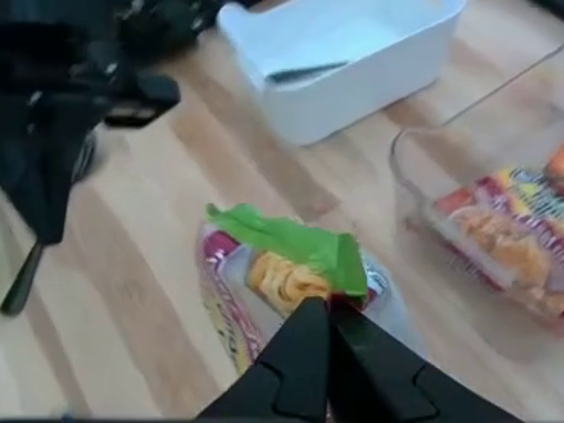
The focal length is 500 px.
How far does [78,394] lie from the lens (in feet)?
1.225

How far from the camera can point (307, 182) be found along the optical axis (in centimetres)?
45.7

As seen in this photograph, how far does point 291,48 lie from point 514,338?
14.40 inches

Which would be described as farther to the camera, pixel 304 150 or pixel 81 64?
pixel 304 150

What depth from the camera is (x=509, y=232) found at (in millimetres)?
341

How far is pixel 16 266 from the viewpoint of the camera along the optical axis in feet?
1.465

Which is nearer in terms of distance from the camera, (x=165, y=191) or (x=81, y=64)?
(x=81, y=64)

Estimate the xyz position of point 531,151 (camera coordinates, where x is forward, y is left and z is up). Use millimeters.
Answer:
(448, -224, 53)

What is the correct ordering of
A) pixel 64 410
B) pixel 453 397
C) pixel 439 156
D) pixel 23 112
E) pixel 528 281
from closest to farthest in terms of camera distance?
pixel 453 397, pixel 23 112, pixel 528 281, pixel 64 410, pixel 439 156

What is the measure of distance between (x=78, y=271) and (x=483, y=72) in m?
0.434

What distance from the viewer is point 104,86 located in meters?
0.285

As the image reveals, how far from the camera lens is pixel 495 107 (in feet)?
1.574

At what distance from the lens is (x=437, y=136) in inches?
18.45

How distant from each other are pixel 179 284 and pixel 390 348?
1.166 feet

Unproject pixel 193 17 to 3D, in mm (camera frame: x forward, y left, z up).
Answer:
(571, 100, 218)

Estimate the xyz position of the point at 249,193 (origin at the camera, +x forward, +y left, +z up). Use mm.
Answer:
(459, 29, 16)

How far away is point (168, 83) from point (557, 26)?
1.428ft

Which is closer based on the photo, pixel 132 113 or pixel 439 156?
pixel 132 113

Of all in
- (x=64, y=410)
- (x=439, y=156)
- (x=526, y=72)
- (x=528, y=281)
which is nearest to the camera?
(x=528, y=281)

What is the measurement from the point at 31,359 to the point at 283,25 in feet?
1.304

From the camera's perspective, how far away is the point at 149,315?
40.3 cm

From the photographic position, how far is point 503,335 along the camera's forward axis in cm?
36.1

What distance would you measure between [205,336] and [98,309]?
3.85 inches
